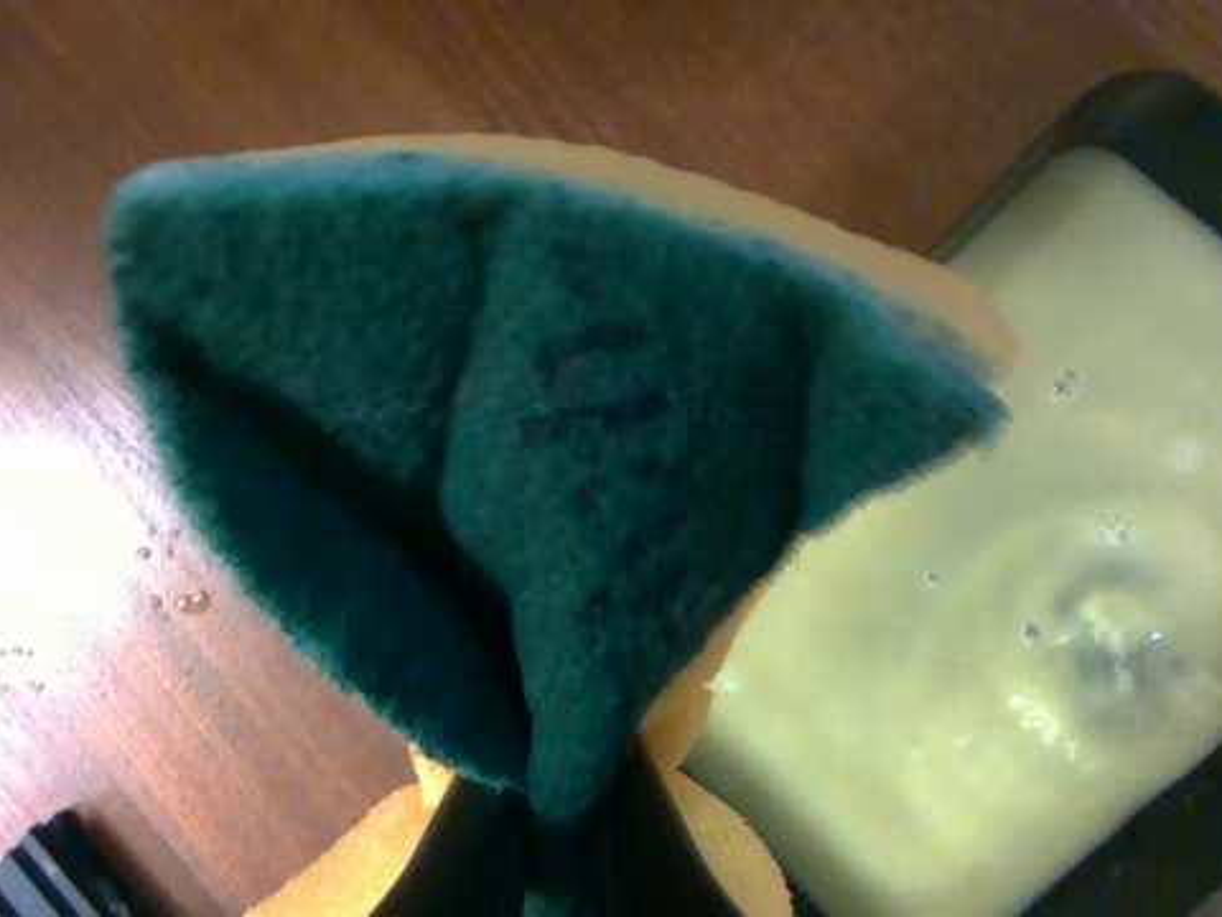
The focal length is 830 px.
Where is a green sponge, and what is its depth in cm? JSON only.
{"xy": [523, 396], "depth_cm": 7.5}
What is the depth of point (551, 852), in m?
0.066
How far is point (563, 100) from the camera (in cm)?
31.5
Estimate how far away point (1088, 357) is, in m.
0.280
